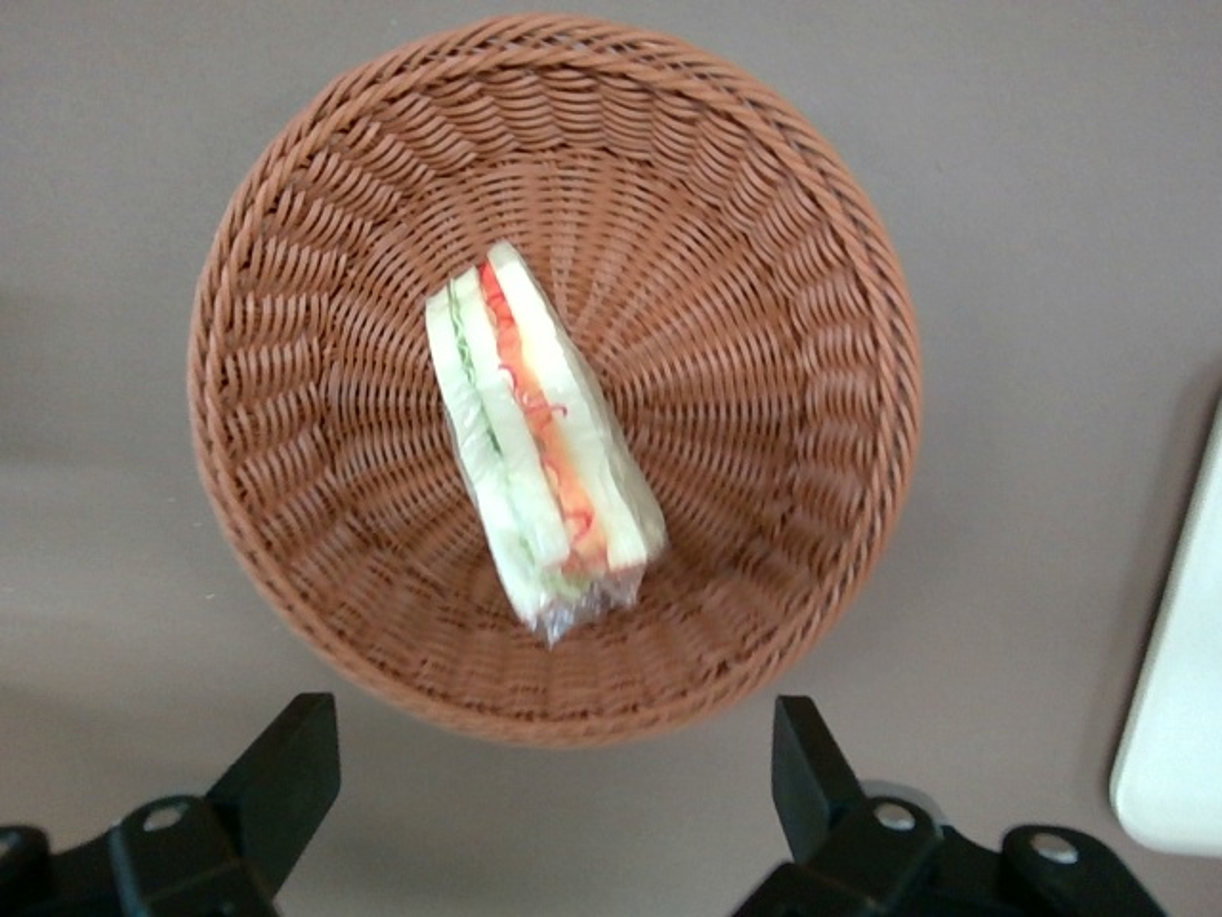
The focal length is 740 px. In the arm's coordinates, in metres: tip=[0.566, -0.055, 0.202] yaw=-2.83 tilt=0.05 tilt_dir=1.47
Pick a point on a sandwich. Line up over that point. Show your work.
Sandwich: at (541, 442)
Spot straight below the gripper: (584, 567)
Error right in the picture ≈ -0.016 m
Error up in the picture ≈ 0.039 m
Picture right, in the arm's axes = (cos(yaw), sin(yaw)) = (cos(-2.83), sin(-2.83)) = (-0.952, -0.307)
Picture up, in the arm's axes = (-sin(yaw), cos(yaw)) = (0.307, -0.952)
Move = error right × picture right + error up × picture up = -0.016 × (-0.952, -0.307) + 0.039 × (0.307, -0.952) = (0.027, -0.032) m
Target = tip + move = (0.566, -0.055) + (0.027, -0.032) = (0.593, -0.087) m
Distance to move = √(0.027² + (-0.032)²) = 0.042 m
Lined up before moving (within 0.02 m)? 0.042 ≥ 0.02, so no
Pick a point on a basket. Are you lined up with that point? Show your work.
Basket: at (764, 285)
Spot straight below the gripper: (584, 567)
Error right in the picture ≈ 0.074 m
Error up in the picture ≈ 0.094 m
Picture right, in the arm's axes = (cos(yaw), sin(yaw)) = (cos(-2.83), sin(-2.83)) = (-0.952, -0.307)
Picture up, in the arm's axes = (-sin(yaw), cos(yaw)) = (0.307, -0.952)
Move = error right × picture right + error up × picture up = 0.074 × (-0.952, -0.307) + 0.094 × (0.307, -0.952) = (-0.042, -0.112) m
Target = tip + move = (0.566, -0.055) + (-0.042, -0.112) = (0.524, -0.167) m
Distance to move = √((-0.042)² + (-0.112)²) = 0.120 m
Lined up (within 0.02 m)? 0.120 ≥ 0.02, so no
